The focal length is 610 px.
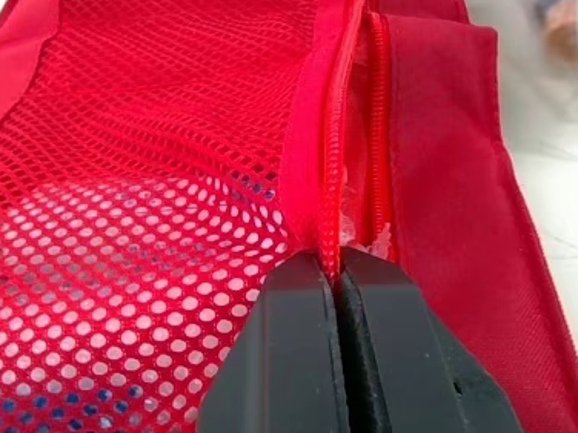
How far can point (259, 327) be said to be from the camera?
71mm

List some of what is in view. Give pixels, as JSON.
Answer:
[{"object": "zip", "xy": [351, 40]}]

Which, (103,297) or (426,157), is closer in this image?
(103,297)

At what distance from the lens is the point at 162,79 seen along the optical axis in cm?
17.0

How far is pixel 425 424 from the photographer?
0.197 feet

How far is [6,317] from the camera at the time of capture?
118mm

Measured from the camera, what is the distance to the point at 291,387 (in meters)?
0.063

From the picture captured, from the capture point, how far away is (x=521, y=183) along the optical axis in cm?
17.6

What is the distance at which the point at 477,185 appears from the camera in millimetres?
161

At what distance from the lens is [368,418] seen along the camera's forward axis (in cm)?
6.4

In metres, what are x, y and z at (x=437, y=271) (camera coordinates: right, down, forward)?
(0.034, 0.013, 0.139)

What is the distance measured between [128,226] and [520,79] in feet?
0.475

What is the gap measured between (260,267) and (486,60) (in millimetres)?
121

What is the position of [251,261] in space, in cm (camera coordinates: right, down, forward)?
(-0.7, 0.9, 11.6)

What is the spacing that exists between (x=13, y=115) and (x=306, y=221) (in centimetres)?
10.1

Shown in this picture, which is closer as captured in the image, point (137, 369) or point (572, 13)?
point (137, 369)

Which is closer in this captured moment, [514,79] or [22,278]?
[22,278]
